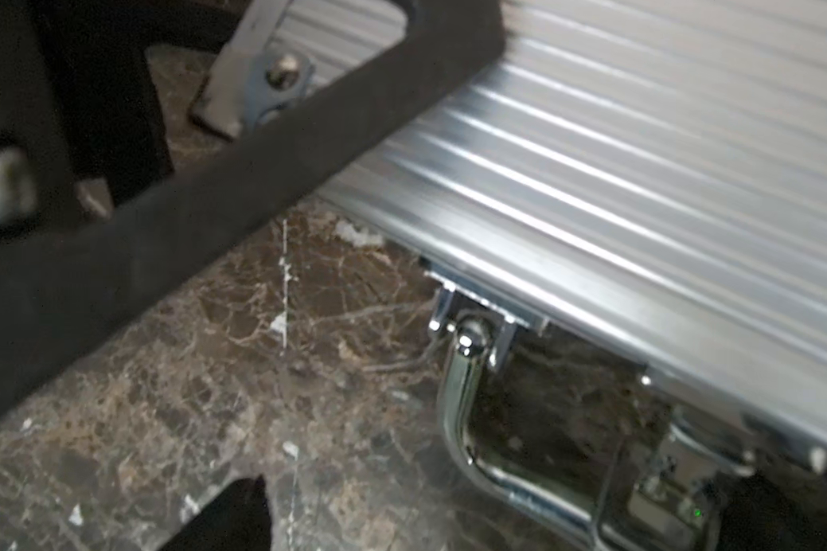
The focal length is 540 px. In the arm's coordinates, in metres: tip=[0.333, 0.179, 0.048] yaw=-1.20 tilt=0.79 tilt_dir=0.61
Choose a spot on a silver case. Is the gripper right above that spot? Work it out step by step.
Silver case: at (809, 16)
Where the gripper would land: (529, 475)
Offset right in the image ≈ 0.054 m
Offset up in the image ≈ 0.070 m
Image right, in the arm's axes = (cos(yaw), sin(yaw)) = (cos(-1.20), sin(-1.20)) = (0.362, -0.932)
Image up, in the arm's axes = (-sin(yaw), cos(yaw)) = (0.932, 0.362)
Move = offset right · image right + offset up · image up = 0.054 · (0.362, -0.932) + 0.070 · (0.932, 0.362) = (0.085, -0.025) m
Goal = tip + move = (0.333, 0.179) + (0.085, -0.025) = (0.418, 0.154) m
Distance to move = √(0.085² + (-0.025)²) = 0.089 m
Lined up (within 0.02 m)? 0.089 ≥ 0.02, so no
